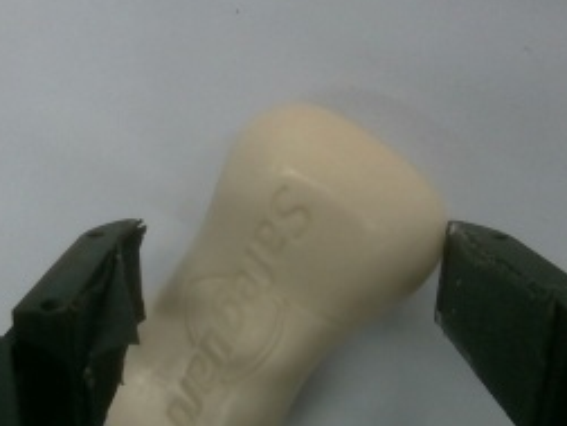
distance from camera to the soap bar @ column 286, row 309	109 millimetres
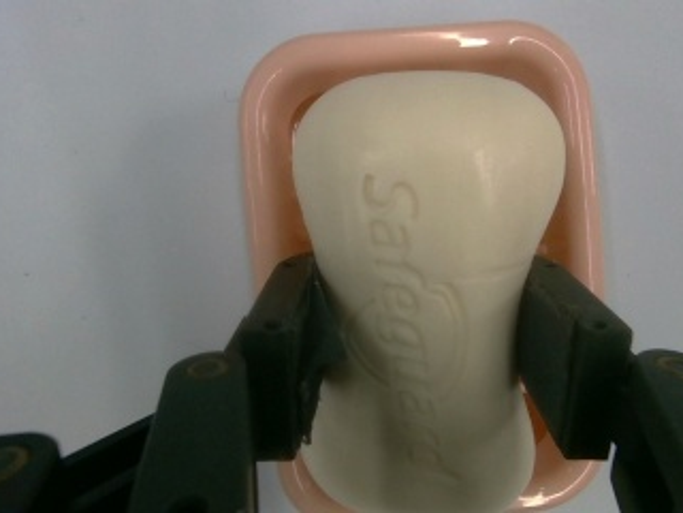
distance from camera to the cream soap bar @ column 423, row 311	80 millimetres
